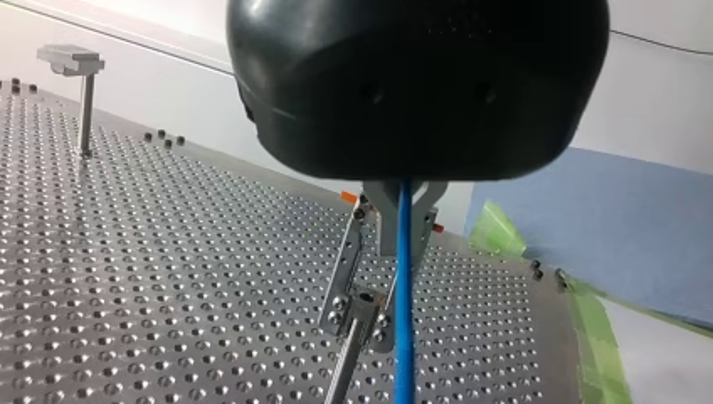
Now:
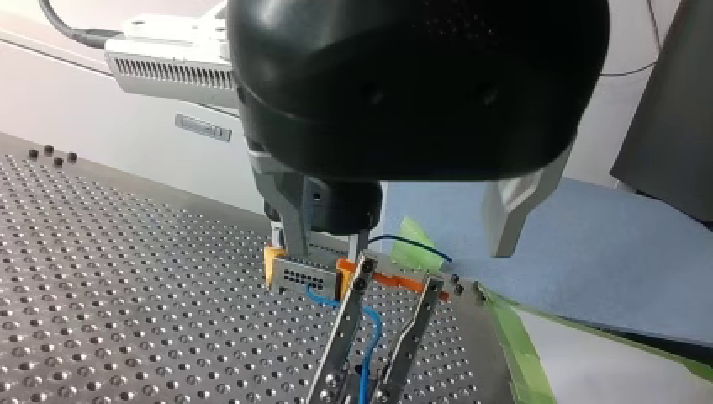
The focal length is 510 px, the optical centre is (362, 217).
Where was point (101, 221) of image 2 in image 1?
[199, 194]
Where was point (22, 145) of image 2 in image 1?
[139, 129]
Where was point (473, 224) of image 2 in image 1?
[565, 213]
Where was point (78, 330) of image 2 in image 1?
[165, 278]
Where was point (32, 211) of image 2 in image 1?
[141, 182]
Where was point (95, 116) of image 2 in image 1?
[209, 110]
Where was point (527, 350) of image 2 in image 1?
[604, 338]
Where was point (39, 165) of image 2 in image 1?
[152, 146]
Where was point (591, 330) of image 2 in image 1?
[688, 326]
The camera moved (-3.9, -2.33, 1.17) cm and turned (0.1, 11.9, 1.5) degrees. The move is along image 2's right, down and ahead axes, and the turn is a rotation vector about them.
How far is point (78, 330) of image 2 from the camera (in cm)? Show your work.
In image 1: (165, 278)
Lens distortion: small
Without the rotation = (165, 278) rotated by (-0.1, -11.9, -1.5) degrees = (32, 293)
Shift in x = 32 − 78 = -46 px
Pixels from centre = 32 − 362 = -330 px
Depth = (focal length × move right − pixels from centre × move ahead) ÷ shift = (510 × (-3.9) − (-330) × 1.17) ÷ (-46) = (-1989 − (-386.1)) ÷ (-46) = -1602.9 ÷ (-46) = 34.8 cm
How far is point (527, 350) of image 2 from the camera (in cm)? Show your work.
In image 1: (604, 338)
Lens distortion: small
Without the rotation = (604, 338) rotated by (-0.1, -11.9, -1.5) degrees = (487, 326)
Shift in x = 487 − 527 = -40 px
Pixels from centre = 487 − 362 = 125 px
Depth = (focal length × move right − pixels from centre × move ahead) ÷ shift = (510 × (-3.9) − 125 × 1.17) ÷ (-40) = (-1989 − 146.25) ÷ (-40) = -2135.25 ÷ (-40) = 53.4 cm
